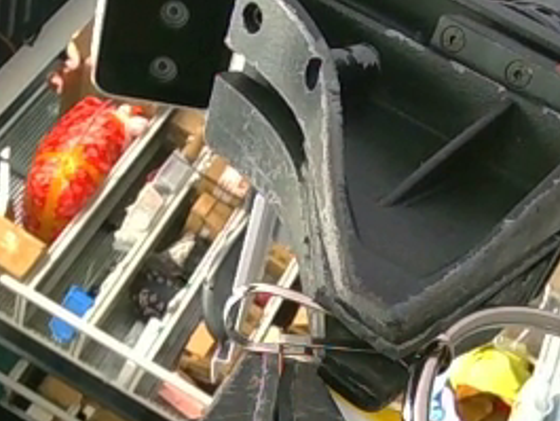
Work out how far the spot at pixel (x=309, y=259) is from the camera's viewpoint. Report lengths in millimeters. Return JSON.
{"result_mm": 164}

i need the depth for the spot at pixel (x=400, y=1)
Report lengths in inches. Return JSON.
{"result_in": 8.3}

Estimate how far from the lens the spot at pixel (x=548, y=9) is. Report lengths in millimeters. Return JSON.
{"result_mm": 250}

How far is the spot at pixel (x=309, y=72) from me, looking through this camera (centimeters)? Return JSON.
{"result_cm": 19.3}

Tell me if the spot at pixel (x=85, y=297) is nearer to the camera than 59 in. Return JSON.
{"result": false}

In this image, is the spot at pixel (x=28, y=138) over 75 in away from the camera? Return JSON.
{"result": true}

